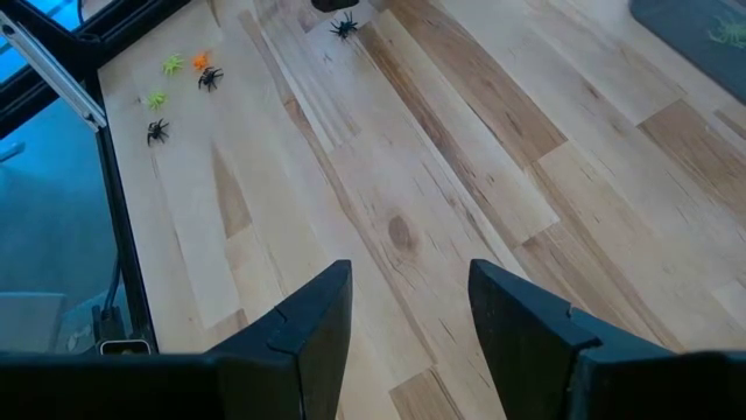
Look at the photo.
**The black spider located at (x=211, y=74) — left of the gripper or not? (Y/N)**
Y

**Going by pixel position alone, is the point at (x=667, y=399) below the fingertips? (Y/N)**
Y.

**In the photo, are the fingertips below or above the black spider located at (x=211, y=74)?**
The fingertips appear below the black spider located at (x=211, y=74) in the photo.

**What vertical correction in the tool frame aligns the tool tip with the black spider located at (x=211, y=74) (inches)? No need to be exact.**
2 inches up.

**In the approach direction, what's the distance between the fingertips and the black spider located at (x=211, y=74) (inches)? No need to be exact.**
Around 15 inches forward.

